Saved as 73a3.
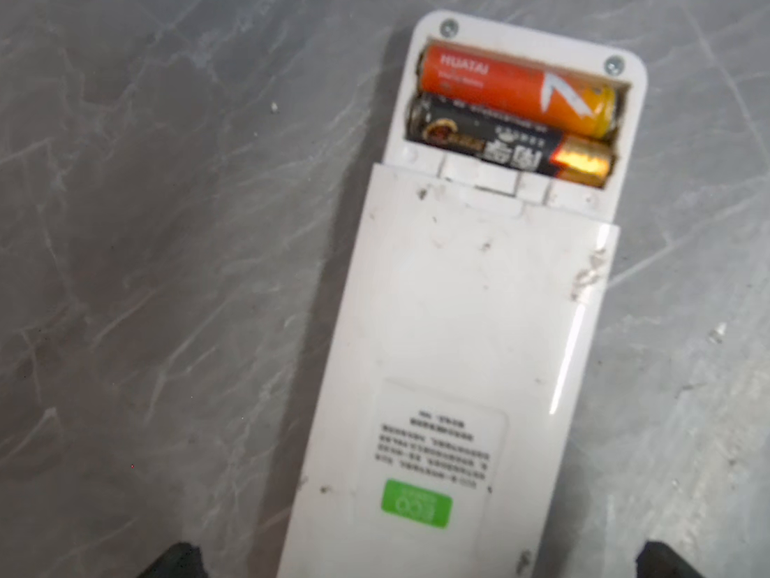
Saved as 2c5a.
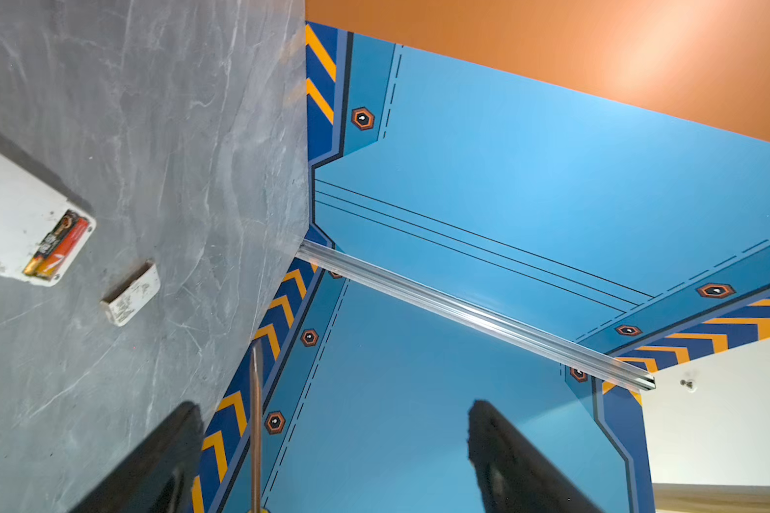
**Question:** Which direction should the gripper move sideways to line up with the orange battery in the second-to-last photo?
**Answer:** Right

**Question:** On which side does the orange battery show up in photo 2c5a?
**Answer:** Left

